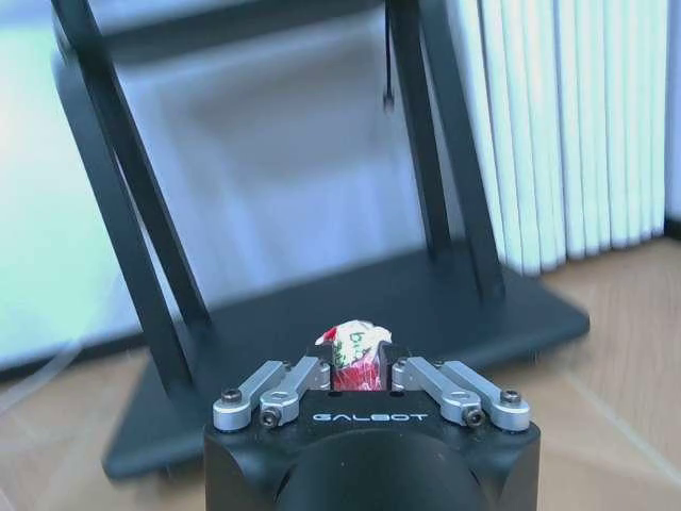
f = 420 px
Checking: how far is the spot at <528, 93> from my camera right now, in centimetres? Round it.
75

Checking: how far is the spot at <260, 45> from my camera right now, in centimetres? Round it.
80

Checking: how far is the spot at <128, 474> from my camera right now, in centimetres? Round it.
53

